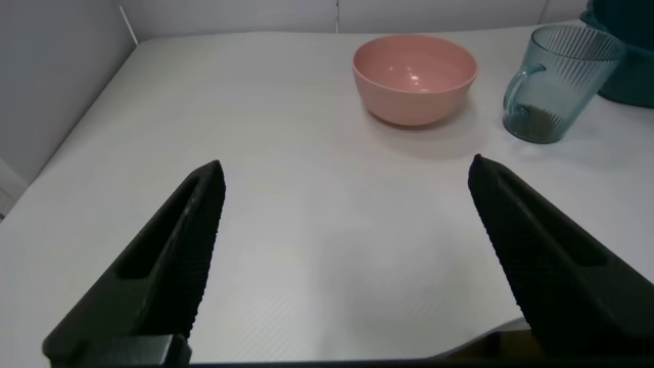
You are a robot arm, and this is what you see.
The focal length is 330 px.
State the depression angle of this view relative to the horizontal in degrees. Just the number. 46
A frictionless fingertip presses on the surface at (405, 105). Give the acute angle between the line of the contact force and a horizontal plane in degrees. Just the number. 17
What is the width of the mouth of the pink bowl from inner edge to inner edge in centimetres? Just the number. 13.1
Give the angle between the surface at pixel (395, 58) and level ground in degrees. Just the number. 65
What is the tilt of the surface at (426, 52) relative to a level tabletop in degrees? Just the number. 70
